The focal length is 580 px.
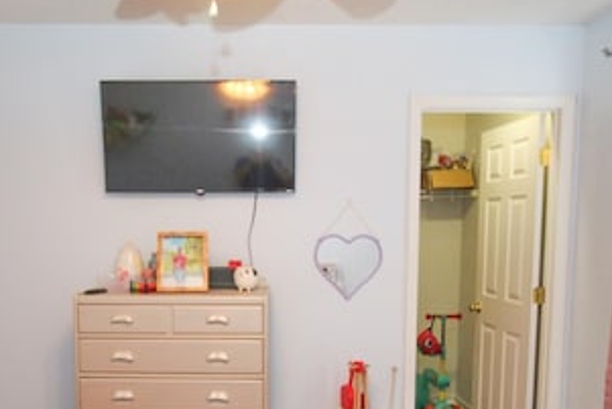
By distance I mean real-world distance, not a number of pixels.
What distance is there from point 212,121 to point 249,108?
0.19m

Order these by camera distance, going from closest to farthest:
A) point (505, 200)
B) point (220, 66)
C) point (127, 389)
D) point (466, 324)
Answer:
1. point (127, 389)
2. point (220, 66)
3. point (505, 200)
4. point (466, 324)

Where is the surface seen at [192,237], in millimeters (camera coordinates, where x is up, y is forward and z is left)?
(-166, 2805, 564)

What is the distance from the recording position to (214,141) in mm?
2894

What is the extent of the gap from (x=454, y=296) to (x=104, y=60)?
3.02 meters

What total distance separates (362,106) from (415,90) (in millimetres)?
273

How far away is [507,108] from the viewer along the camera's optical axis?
312 centimetres

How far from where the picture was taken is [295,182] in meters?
2.97

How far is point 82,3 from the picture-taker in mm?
2678

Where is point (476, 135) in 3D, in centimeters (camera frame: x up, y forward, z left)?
(46, 438, -119)

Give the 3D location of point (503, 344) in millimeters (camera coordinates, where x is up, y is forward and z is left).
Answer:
(-846, 3469, -1158)

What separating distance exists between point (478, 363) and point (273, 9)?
2.51m

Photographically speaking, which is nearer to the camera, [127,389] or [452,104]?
[127,389]

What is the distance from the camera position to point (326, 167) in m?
3.00

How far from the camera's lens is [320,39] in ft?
9.94

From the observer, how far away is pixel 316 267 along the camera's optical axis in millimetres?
2964

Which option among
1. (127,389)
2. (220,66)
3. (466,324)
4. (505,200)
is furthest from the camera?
(466,324)

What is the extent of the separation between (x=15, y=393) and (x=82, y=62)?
173 cm

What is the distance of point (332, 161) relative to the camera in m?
3.01

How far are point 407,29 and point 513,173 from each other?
1050 millimetres

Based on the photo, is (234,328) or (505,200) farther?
(505,200)

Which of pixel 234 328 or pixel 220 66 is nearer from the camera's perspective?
pixel 234 328

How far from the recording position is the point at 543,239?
3.20 meters
